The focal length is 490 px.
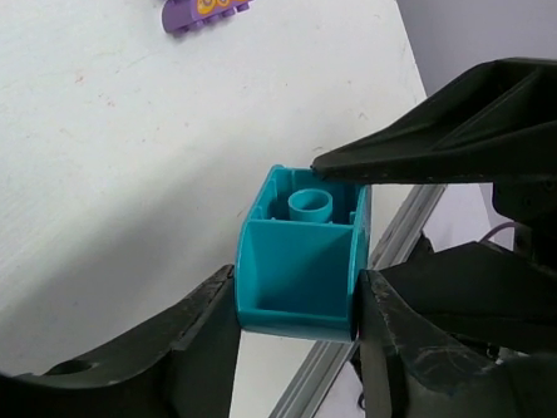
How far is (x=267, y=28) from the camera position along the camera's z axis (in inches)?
16.46

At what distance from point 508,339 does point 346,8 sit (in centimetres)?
42.9

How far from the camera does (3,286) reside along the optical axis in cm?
27.0

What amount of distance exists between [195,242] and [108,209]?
0.070 meters

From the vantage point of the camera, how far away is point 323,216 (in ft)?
0.473

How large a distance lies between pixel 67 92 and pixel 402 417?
0.931ft

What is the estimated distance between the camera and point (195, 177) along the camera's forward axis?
1.191 ft

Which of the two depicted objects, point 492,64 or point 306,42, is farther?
point 306,42

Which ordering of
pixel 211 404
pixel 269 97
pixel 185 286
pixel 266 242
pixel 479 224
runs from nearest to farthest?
pixel 211 404, pixel 266 242, pixel 185 286, pixel 269 97, pixel 479 224

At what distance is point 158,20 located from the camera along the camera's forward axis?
34.1cm

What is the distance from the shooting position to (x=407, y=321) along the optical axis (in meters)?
0.096

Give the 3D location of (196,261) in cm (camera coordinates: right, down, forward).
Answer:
(-5.9, 3.8, 36.2)

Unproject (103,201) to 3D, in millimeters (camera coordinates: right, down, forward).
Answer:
(-107, -4, 312)

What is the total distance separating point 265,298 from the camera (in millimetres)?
135

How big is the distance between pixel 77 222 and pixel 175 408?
0.241 metres

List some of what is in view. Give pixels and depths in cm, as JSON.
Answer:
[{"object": "cyan lego", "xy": [300, 255], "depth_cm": 13.3}]

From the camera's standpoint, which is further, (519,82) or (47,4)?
(47,4)

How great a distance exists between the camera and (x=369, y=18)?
53.1cm
